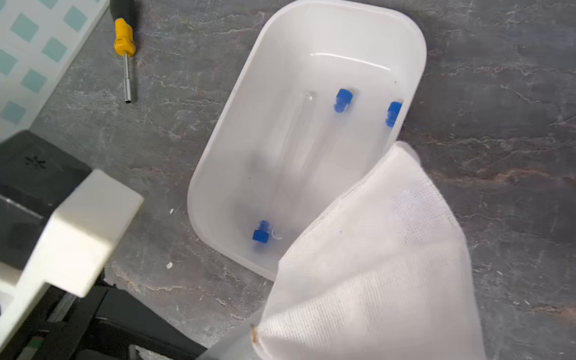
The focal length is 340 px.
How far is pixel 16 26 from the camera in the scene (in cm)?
55.2

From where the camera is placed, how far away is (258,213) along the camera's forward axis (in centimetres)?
37.0

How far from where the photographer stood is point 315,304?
0.11m

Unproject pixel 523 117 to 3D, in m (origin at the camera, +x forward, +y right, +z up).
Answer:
(0.318, 0.217, 0.052)

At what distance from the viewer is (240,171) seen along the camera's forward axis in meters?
0.38

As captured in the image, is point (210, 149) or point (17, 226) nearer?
point (17, 226)

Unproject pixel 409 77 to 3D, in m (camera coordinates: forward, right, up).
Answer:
(0.341, 0.118, 0.091)

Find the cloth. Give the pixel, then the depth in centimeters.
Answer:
(372, 292), 11.3 centimeters

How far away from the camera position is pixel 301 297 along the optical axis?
11.5 centimetres

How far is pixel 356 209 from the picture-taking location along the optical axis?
11.6cm

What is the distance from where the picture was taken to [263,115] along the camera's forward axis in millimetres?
382

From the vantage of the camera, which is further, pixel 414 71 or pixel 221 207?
pixel 221 207

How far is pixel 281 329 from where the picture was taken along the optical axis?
0.373 feet

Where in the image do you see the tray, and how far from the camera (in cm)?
(338, 7), 34.1 cm

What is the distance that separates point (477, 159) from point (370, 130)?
0.10m

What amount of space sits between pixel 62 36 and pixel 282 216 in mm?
520

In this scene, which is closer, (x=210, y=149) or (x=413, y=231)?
(x=413, y=231)

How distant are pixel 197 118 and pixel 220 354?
1.067 ft
